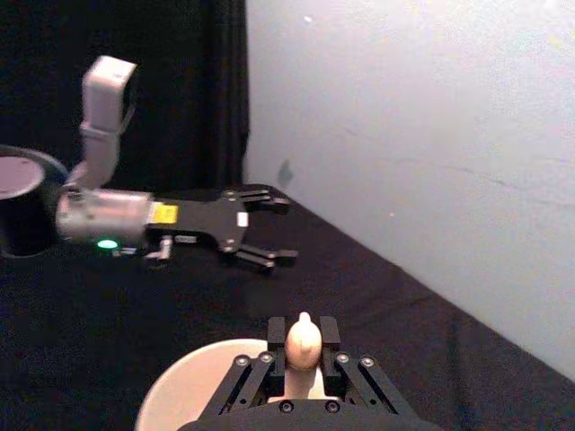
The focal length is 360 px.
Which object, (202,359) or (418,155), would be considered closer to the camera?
(202,359)

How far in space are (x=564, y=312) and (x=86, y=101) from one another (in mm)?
486

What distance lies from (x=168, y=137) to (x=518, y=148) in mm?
790

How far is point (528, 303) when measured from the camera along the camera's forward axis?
0.399 metres

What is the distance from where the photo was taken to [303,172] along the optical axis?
759 millimetres

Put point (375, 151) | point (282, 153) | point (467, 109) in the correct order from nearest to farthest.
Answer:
1. point (467, 109)
2. point (375, 151)
3. point (282, 153)

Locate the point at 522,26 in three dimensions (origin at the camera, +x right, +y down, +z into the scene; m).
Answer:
(0.247, -0.197, 0.365)

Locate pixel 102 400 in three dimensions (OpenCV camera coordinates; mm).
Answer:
(-161, 162, 309)

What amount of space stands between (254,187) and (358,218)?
0.328 metres

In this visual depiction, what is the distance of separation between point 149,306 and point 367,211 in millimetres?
372

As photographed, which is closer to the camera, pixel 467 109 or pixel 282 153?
pixel 467 109

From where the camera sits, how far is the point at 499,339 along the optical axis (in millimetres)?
411

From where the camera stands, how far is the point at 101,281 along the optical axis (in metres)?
0.470

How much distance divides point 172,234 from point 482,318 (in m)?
0.393

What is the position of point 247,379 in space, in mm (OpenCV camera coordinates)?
(-13, 58, 124)

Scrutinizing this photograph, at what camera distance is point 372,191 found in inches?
23.21

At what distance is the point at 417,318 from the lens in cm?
44.0

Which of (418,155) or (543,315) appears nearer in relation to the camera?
(543,315)

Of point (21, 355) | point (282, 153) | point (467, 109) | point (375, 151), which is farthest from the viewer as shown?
point (282, 153)

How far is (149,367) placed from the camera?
13.58 inches

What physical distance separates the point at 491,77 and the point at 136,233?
418 millimetres

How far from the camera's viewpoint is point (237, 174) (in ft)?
3.310

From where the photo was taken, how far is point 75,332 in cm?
37.9
